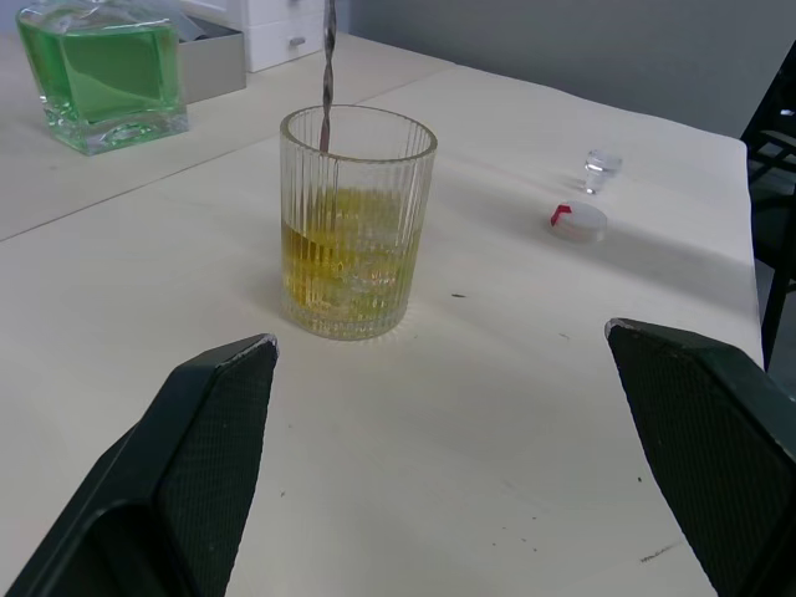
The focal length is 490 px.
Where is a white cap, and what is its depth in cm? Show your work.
Pixel: (576, 220)
Opposite edges: (553, 216), (606, 227)
Apparent span = sqrt((606 - 553)^2 + (227 - 216)^2) = 54 px
True span ≈ 3.9 cm
Depth = focal length * true span / apparent span = 490 * 3.9 / 54 = 35.4 cm
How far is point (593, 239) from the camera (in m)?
0.36
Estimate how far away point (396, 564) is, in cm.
15.9
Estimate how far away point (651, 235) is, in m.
0.38
